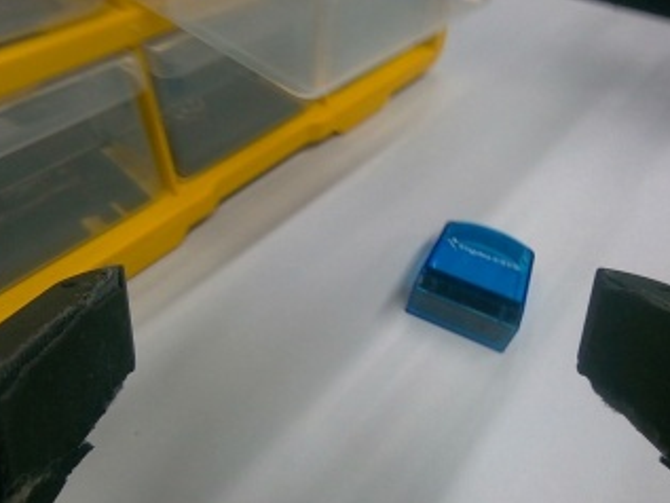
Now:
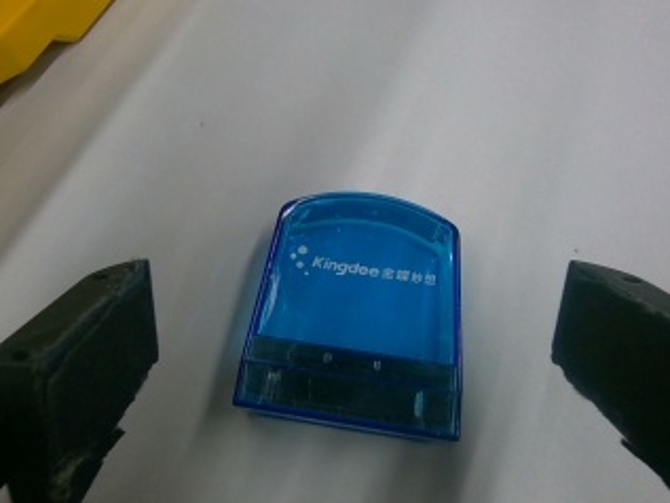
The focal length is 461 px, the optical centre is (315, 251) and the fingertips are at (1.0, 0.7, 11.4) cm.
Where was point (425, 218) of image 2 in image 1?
[520, 244]
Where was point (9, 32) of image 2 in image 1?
[326, 120]
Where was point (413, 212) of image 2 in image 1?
[514, 243]
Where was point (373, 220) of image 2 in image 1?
[490, 246]
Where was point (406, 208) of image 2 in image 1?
[511, 240]
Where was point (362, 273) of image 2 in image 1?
[482, 256]
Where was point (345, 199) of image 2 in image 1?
[479, 230]
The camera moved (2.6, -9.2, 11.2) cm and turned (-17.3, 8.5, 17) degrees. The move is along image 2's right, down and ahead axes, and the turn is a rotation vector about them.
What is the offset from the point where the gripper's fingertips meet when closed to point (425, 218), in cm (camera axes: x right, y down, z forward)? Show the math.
Match in image 1: (520, 244)
Lens distortion: small
Without the rotation = (520, 244) rotated by (17.3, -8.5, -17) degrees = (422, 53)
Parallax in y = 53 - 218 = -165 px
Pixels from centre = 53 - 251 = -198 px
Depth = (focal length * move down - pixels from centre * move ahead) / parallax = (461 * (-9.2) - (-198) * 11.2) / (-165) = (-4241.2 - (-2217.6)) / (-165) = -2023.6 / (-165) = 12.3 cm
Right of the camera = (x - centre x) * depth / focal length = (425 - 315) * 12.3 / 461 = 2.9 cm
Down from the camera = (y - centre y) * depth / focal length = (218 - 251) * 12.3 / 461 = -0.9 cm
From the fingertips = (right, down, depth) - fingertips = (2.9, -0.9, 12.3) - (1.0, 0.7, 11.4) = (1.9, -1.6, 0.9) cm
Between the fingers? maybe
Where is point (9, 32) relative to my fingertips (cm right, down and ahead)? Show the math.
Match in image 1: (326, 120)
Lens distortion: small
Without the rotation = (326, 120) rotated by (17.3, -8.5, -17) degrees = (186, -38)
Parallax in x = 186 - 9 = 177 px
Pixels from centre = 186 - 315 = -129 px
Depth = (focal length * move right - pixels from centre * move ahead) / parallax = (461 * 2.6 - (-129) * 11.2) / 177 = (1198.6 - (-1444.8)) / 177 = 2643.4 / 177 = 14.9 cm
Right of the camera ~ -10.0 cm
Down from the camera ~ -7.2 cm
From the fingertips = (right, down, depth) - fingertips = (-10.0, -7.2, 14.9) - (1.0, 0.7, 11.4) = (-11.0, -7.9, 3.5) cm
Between the fingers? no
